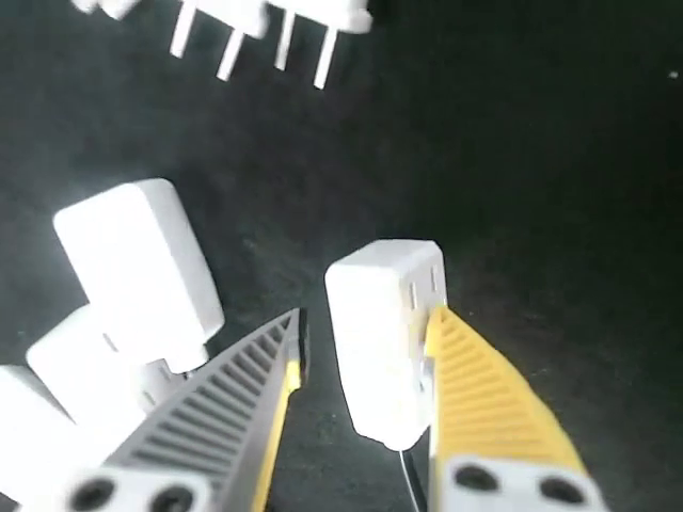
In this image, the depth of the white outlet socket located at (379,341) is roughly 110 mm.
The camera sees the point at (671,159) at a depth of 123 mm.
The nearer to the camera, of the point at (106,128) and the point at (286,482), is the point at (106,128).
The range from the camera to the point at (359,209) is 140 mm.
The point at (471,54) is at a depth of 123 mm.
Seen from the camera, the point at (296,414) lies at a depth of 164 mm.
